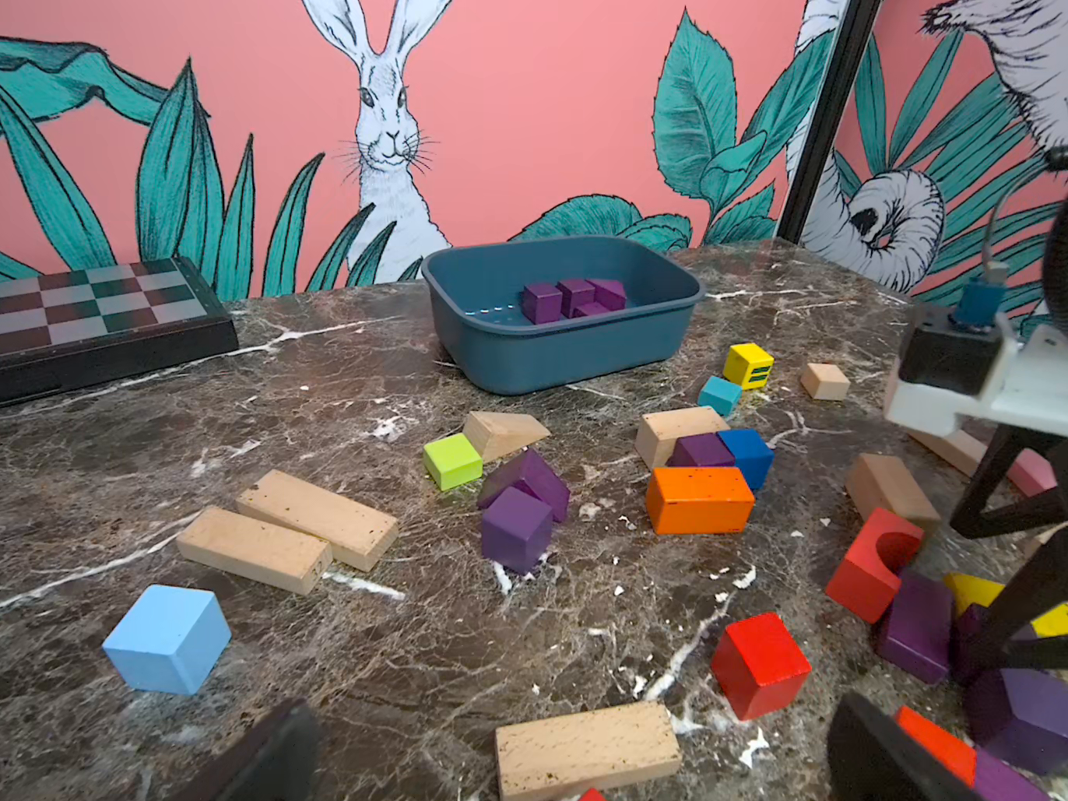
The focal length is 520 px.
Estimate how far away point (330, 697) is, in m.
0.232
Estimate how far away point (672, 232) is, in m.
0.780
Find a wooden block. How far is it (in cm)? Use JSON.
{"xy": [606, 748], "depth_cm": 21.5}
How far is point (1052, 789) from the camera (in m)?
0.234
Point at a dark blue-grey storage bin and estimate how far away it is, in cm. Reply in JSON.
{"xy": [513, 356], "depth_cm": 40.5}
